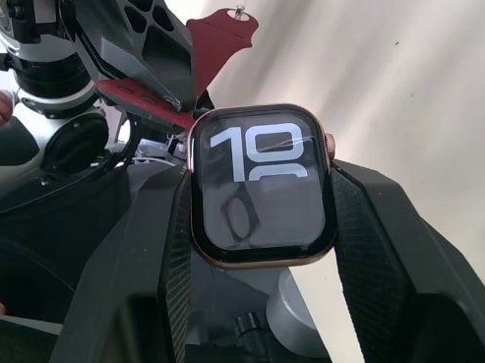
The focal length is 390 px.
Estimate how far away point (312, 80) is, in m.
0.220
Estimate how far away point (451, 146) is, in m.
0.137
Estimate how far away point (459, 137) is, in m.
0.134
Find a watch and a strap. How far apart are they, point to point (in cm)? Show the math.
Watch: at (262, 185), depth ≈ 9.3 cm
Strap: at (198, 62), depth ≈ 11.3 cm
Offset in the image plane ≈ 3.7 cm
Depth offset = 11.3 − 9.3 = 2.0 cm
Straight-line distance = √(offset in the image plane² + depth offset²) = √(3.7² + 2.0²) = 4.2 cm
